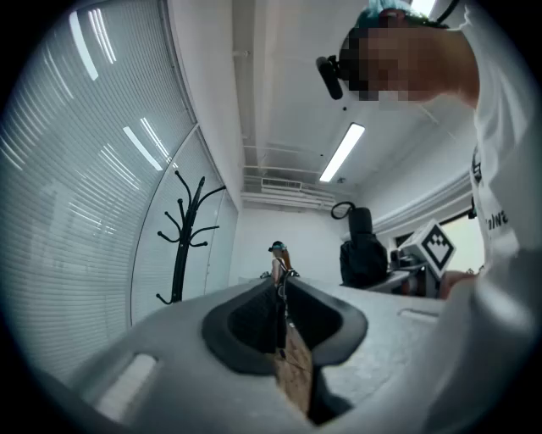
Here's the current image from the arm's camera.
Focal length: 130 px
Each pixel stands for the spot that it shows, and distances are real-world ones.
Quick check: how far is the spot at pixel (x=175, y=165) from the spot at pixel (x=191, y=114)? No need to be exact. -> approx 24 inches
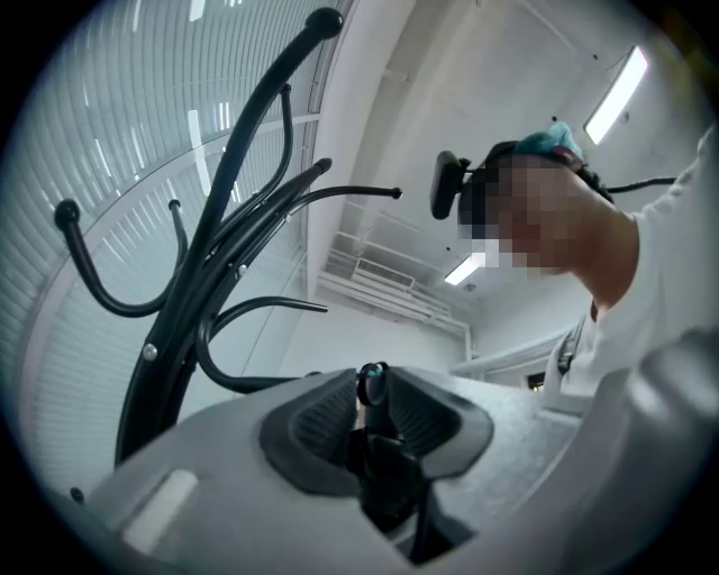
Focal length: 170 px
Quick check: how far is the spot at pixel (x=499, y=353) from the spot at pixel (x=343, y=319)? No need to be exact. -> approx 112 inches
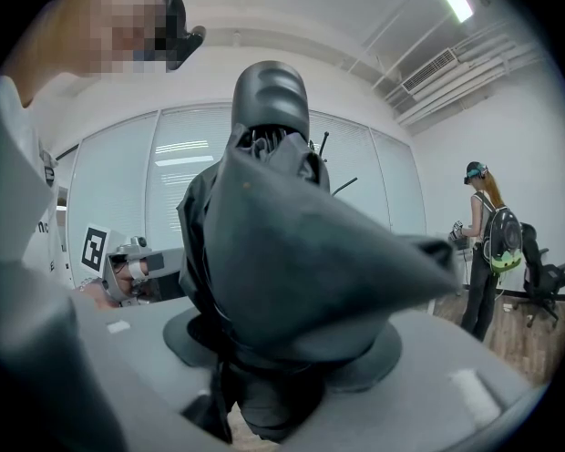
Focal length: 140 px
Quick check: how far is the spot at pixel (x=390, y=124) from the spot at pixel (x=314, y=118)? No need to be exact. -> approx 63 inches
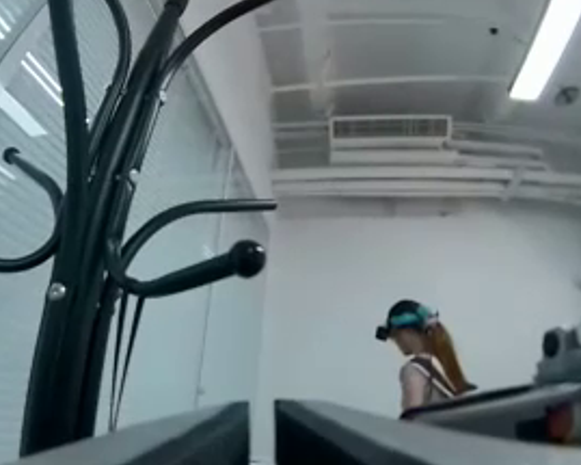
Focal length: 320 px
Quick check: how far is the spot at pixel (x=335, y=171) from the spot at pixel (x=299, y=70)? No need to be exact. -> approx 39 inches
